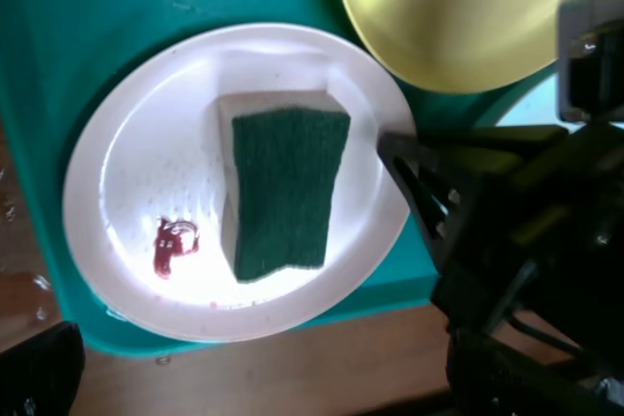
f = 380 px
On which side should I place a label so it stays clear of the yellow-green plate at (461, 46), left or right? Left.
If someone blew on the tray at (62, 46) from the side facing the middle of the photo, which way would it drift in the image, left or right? Left.
